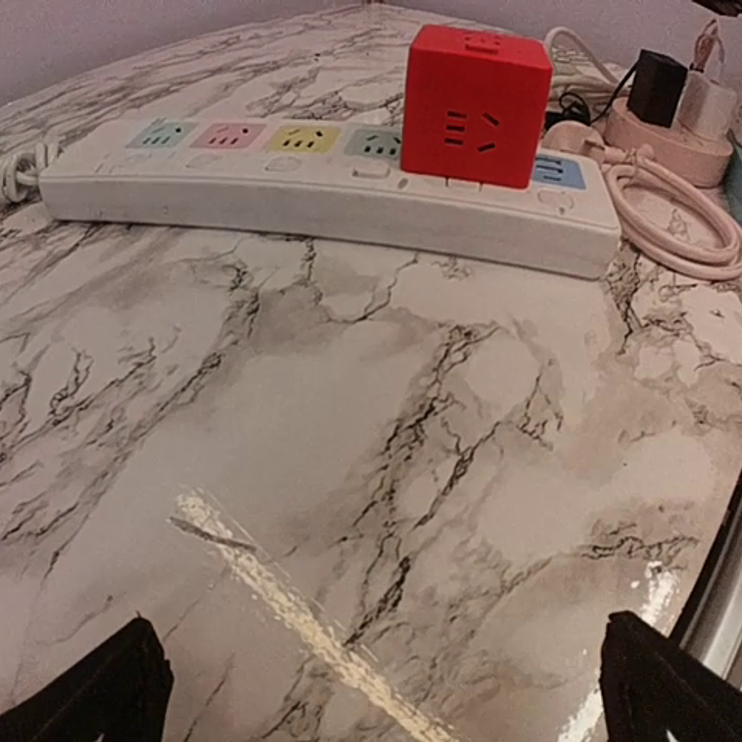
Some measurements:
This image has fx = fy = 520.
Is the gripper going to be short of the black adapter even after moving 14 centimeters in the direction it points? Yep.
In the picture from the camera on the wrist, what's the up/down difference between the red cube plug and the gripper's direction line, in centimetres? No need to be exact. Up 12 centimeters.
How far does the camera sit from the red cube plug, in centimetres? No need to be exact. 18 centimeters.
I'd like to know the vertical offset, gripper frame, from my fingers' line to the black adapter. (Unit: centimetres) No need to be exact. Up 16 centimeters.
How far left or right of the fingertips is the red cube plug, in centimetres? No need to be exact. Right 4 centimeters.
